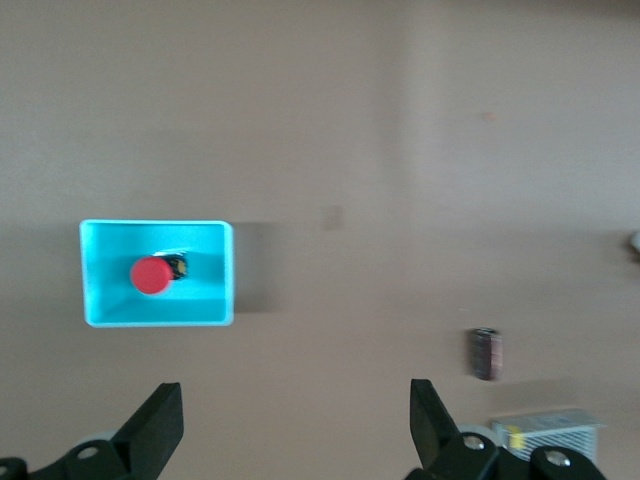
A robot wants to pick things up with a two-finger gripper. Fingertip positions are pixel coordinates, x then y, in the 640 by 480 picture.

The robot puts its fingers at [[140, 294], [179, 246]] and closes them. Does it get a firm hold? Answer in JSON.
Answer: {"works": true}

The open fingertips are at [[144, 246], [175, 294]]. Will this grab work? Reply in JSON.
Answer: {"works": true}

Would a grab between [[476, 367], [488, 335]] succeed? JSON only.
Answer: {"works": false, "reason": "too_narrow"}

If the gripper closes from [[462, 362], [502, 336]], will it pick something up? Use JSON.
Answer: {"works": true}

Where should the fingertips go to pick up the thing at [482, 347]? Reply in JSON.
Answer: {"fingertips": [[469, 323], [499, 377]]}

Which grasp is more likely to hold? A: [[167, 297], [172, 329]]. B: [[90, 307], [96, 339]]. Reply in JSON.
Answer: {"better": "A", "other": "slips"}

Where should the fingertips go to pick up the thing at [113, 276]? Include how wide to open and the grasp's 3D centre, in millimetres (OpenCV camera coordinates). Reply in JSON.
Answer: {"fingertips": [[160, 330], [161, 297]], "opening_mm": 37, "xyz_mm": [-179, 76, 425]}

